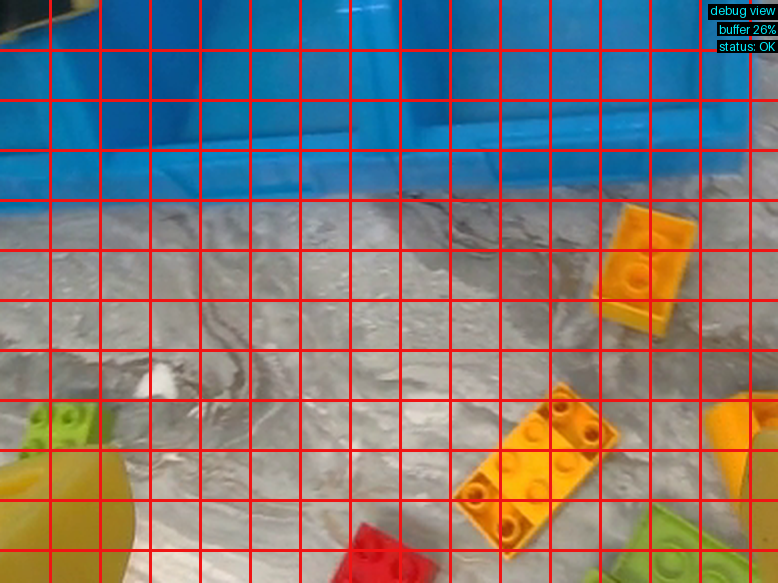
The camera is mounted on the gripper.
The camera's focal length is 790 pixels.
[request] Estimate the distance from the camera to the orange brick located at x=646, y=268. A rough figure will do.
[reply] 0.33 metres, roughly.
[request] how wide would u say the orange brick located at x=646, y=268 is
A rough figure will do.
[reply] The orange brick located at x=646, y=268: about 0.03 metres.
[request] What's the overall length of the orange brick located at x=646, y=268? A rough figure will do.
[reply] Somewhere around 0.05 metres.
